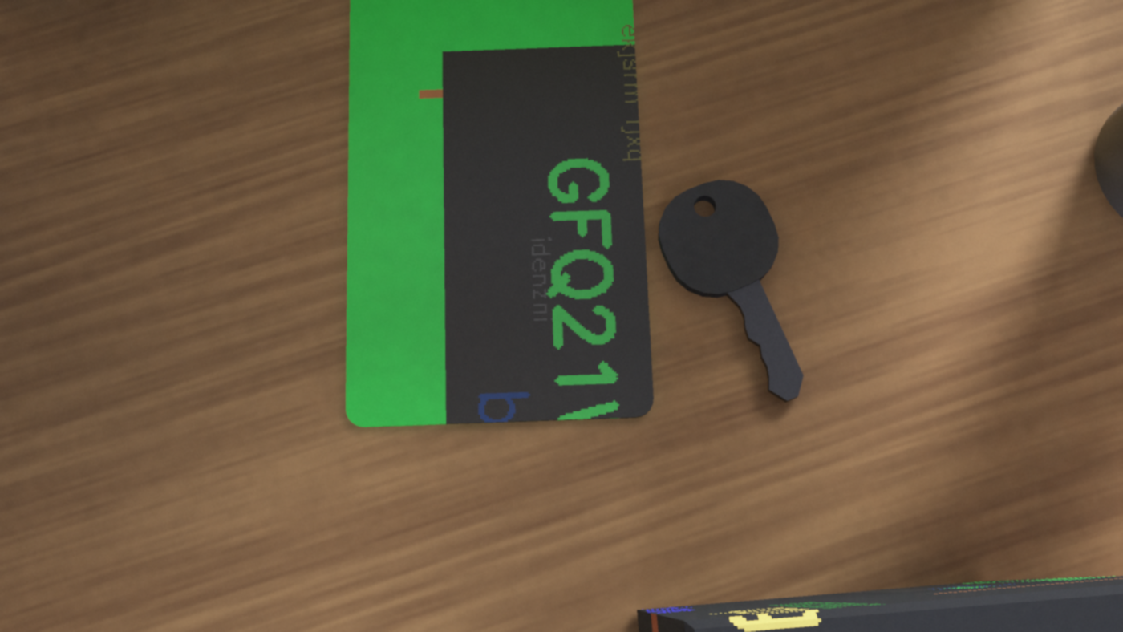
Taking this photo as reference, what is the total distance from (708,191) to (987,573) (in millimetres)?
81

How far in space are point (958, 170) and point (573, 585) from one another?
0.103 m

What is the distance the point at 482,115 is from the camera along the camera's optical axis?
0.215 metres

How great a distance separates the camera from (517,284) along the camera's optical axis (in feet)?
0.679

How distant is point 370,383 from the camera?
0.203m

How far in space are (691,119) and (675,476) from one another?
0.218 feet

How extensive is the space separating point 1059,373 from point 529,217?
0.320 ft

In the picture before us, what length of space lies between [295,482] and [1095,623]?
0.134 metres

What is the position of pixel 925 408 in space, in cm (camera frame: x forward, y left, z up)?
(20.1, -6.4, -1.6)

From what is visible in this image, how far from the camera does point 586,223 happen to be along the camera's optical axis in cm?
20.9

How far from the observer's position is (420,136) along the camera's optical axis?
0.702 ft

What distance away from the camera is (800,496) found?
198 mm

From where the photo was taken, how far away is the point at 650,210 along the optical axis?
0.691 ft

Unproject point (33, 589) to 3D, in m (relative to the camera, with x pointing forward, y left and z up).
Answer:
(0.196, 0.090, -0.047)

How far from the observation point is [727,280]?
204mm

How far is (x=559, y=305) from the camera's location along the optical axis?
0.675 feet

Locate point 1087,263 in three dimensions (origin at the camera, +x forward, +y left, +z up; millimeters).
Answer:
(207, -95, 9)

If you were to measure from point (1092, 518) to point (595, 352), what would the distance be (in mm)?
89
